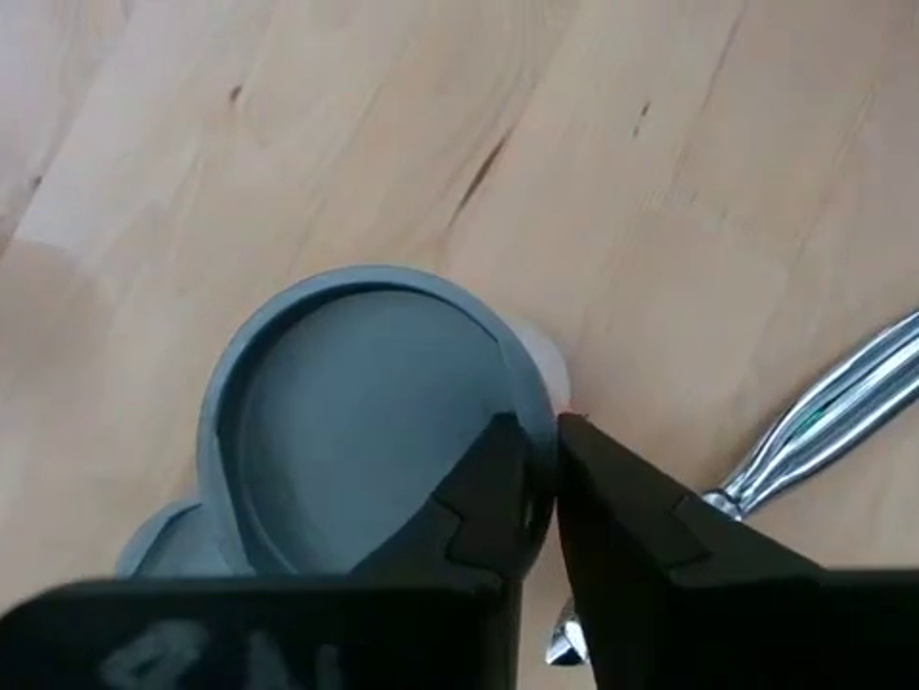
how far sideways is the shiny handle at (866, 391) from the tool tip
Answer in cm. 9.8 centimetres right
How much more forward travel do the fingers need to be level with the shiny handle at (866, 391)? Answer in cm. approximately 6.1 centimetres
